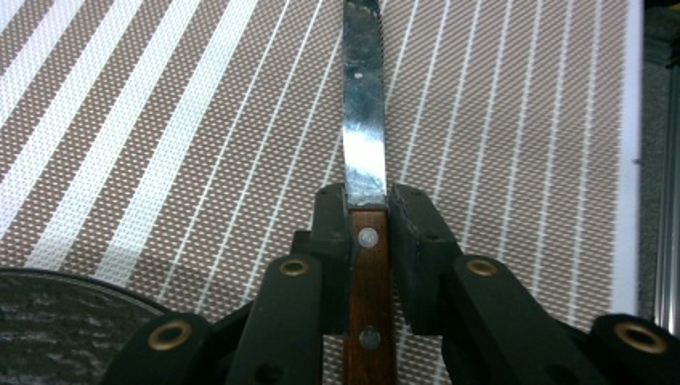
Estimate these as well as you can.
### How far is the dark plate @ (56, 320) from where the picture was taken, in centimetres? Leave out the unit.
9

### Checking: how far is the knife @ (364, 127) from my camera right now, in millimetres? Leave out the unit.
100

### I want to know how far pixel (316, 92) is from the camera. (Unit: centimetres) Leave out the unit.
13

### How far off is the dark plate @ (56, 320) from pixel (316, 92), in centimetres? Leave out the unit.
10

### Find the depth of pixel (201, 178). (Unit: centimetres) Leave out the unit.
12

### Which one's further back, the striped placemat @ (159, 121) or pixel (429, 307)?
striped placemat @ (159, 121)

